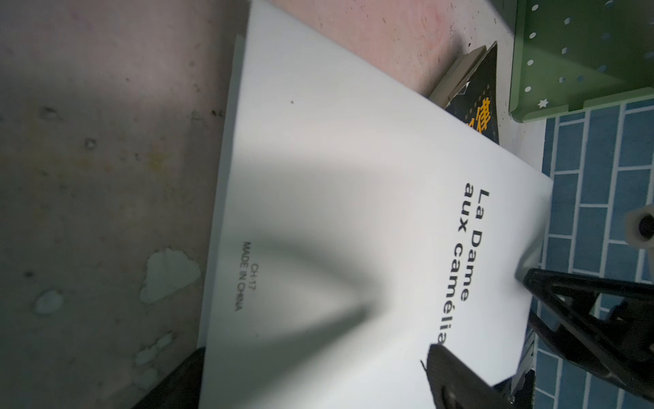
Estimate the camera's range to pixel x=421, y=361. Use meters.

0.127 meters

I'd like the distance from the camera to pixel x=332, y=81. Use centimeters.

8.3 centimeters

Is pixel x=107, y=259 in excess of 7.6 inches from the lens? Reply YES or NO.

NO

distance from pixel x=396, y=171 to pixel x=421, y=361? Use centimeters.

9.8 centimeters

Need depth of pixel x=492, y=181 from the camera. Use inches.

6.0 inches

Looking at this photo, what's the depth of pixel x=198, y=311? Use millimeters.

96 millimeters

